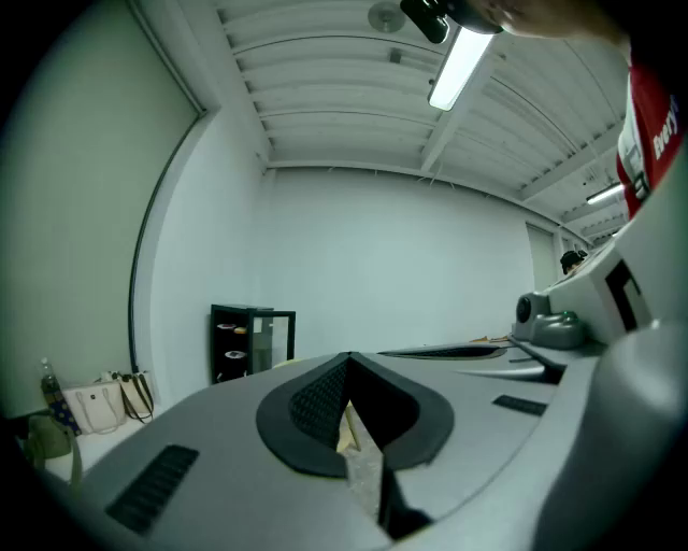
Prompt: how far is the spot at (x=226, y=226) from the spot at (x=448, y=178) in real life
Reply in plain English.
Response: Somewhere around 2.59 meters.

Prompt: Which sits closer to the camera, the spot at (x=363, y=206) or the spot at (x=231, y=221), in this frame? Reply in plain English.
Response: Looks like the spot at (x=231, y=221).

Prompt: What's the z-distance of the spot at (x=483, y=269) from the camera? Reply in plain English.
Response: Looks like 1.70 meters.

